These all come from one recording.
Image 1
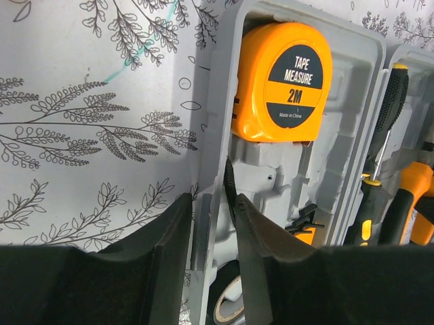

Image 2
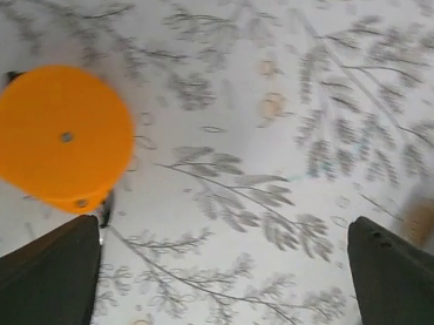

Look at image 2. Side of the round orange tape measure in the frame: left.
